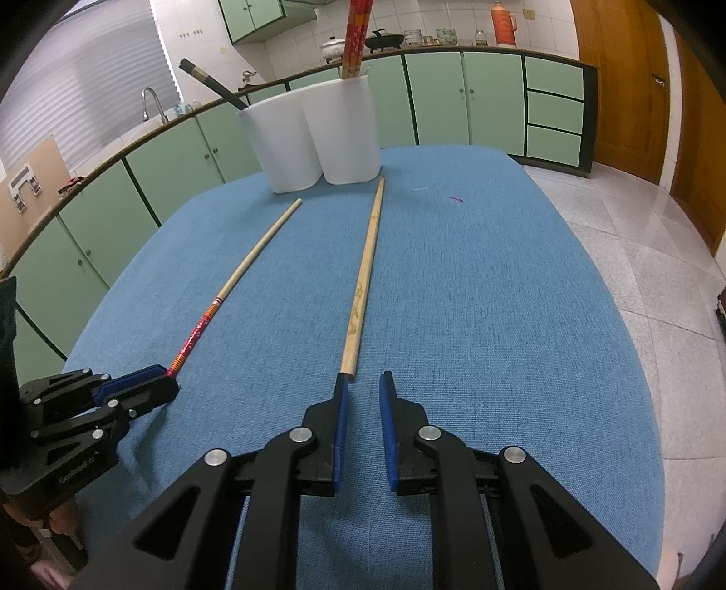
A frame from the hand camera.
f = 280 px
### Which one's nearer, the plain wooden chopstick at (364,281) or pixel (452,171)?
plain wooden chopstick at (364,281)

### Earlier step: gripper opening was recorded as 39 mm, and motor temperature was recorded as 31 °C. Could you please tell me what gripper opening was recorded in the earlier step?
39 mm

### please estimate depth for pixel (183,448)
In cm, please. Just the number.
11.9

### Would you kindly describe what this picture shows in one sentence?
Black and blue robot grippers reach over a blue-covered table where slender wooden sticks lie in front of a white two-part holder, with pale green kitchen cabinets in the background.

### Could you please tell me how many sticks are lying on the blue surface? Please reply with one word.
Two

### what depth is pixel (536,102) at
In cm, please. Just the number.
102.7

